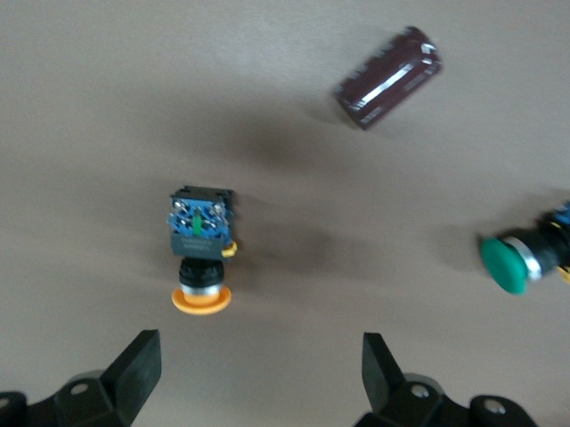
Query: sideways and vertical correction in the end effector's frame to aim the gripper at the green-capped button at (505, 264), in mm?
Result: right: 148, up: 22
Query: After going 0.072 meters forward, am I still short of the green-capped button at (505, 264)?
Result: no
